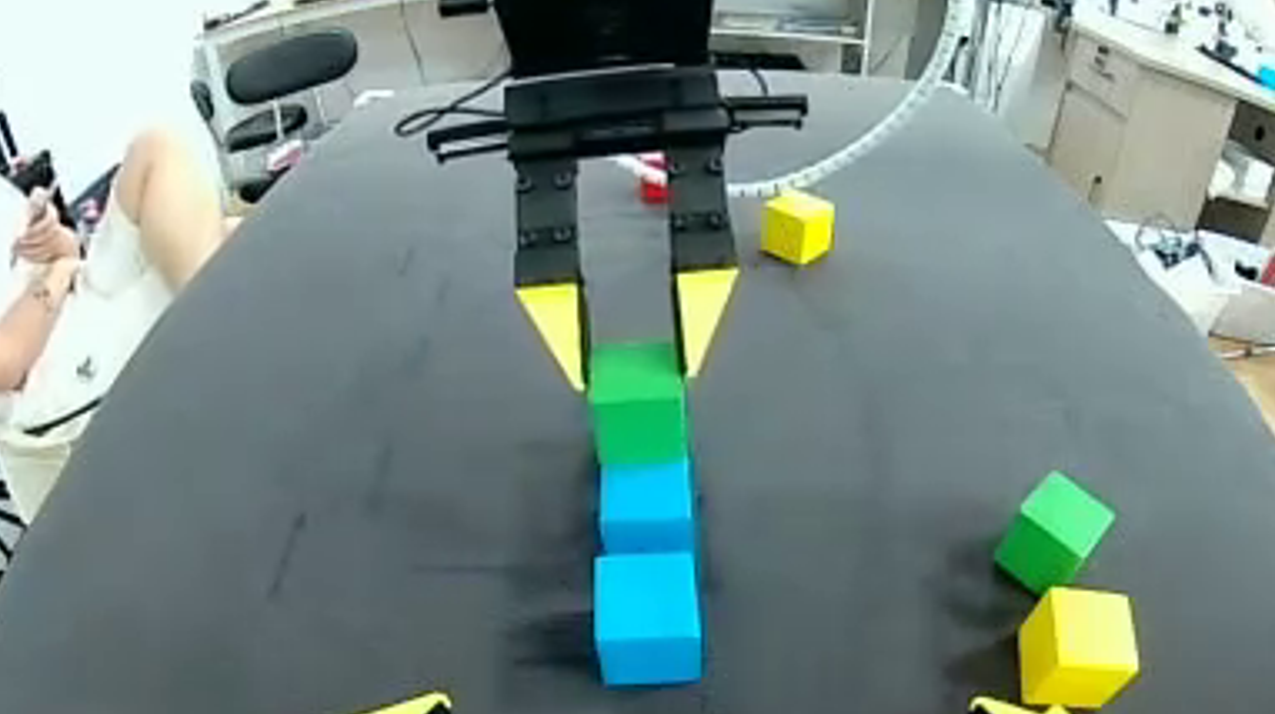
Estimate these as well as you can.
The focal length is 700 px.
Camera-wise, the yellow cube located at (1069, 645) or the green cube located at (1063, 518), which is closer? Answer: The yellow cube
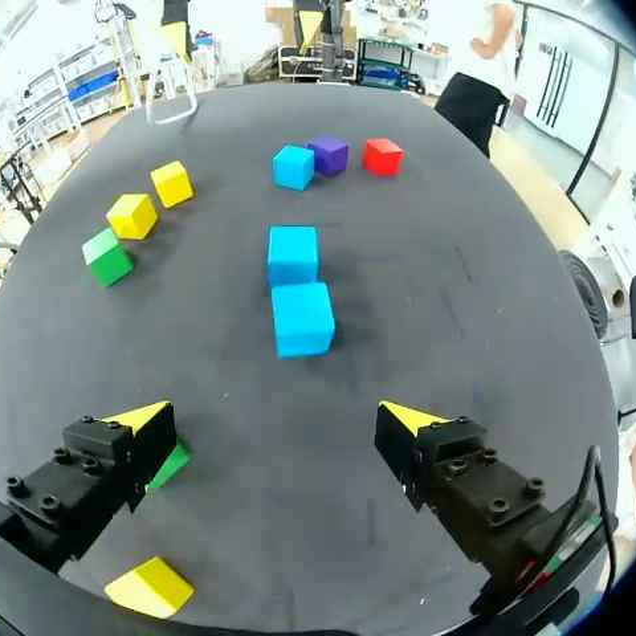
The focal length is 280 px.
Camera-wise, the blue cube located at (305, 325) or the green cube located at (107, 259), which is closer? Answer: The blue cube
